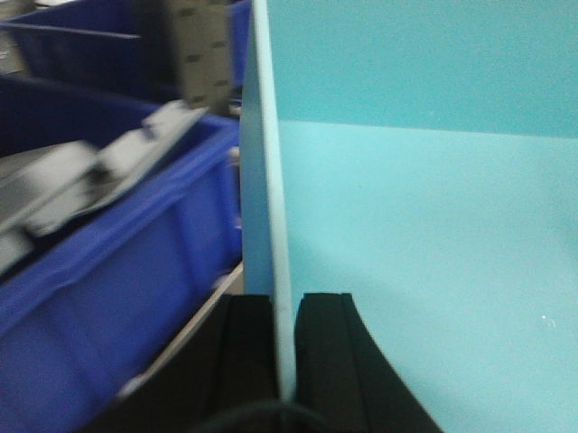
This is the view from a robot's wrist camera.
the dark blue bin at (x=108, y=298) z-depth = 374 mm
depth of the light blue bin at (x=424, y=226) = 224 mm
